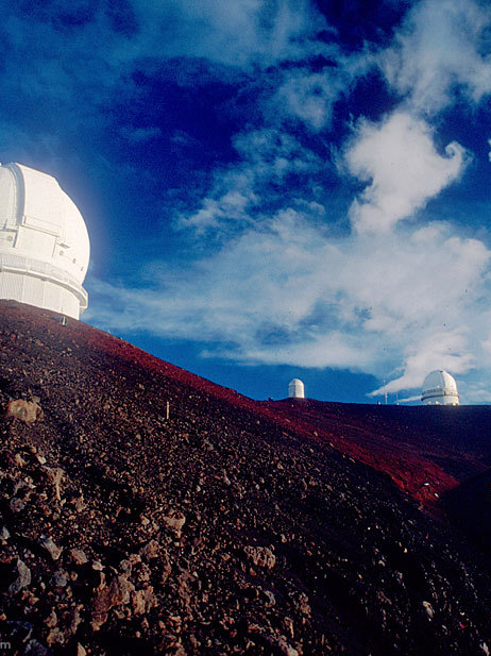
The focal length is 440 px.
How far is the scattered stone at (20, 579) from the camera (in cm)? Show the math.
Edge pixels: (22, 560), (12, 594)
Real span ≈ 36.3 cm
Apparent span = √((22 - 12)² + (594 - 560)²) = 35 px
Depth = focal length × real span / apparent span = 440 × 36.3 / 35 = 456.3 cm
